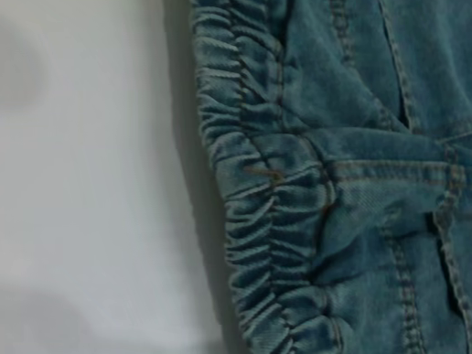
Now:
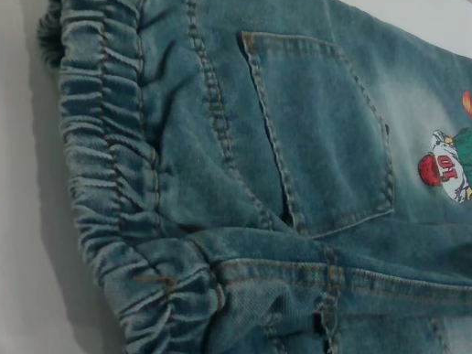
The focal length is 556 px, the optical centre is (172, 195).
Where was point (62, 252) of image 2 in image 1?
[191, 140]
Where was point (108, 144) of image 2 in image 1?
[234, 35]
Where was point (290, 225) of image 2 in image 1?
[407, 128]
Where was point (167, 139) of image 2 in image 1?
[292, 32]
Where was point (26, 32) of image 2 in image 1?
out of view
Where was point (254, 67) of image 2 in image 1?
out of view
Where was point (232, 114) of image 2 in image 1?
[352, 13]
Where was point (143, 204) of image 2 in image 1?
[265, 95]
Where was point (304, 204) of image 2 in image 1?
[420, 109]
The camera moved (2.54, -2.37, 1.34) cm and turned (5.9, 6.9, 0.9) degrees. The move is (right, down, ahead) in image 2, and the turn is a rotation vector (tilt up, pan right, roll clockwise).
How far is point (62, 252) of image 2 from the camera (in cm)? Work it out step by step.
In image 1: (191, 140)
Lens distortion: small
With the camera's turn undone = (191, 140) rotated by (-5.9, -6.9, -0.9) degrees = (124, 198)
Disparity in x = 124 - 62 = 62 px
Pixels from centre = 124 - 172 = -48 px
Depth = (focal length * move right - pixels from centre * move ahead) / disparity = (556 * 2.54 - (-48) * 1.34) / 62 = (1412.24 - (-64.32)) / 62 = 1476.56 / 62 = 23.8 cm
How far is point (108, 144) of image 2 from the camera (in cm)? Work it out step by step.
In image 1: (234, 35)
Lens distortion: small
With the camera's turn undone = (234, 35) rotated by (-5.9, -6.9, -0.9) degrees = (164, 96)
Disparity in x = 164 - 108 = 56 px
Pixels from centre = 164 - 172 = -8 px
Depth = (focal length * move right - pixels from centre * move ahead) / disparity = (556 * 2.54 - (-8) * 1.34) / 56 = (1412.24 - (-10.72)) / 56 = 1422.96 / 56 = 25.4 cm
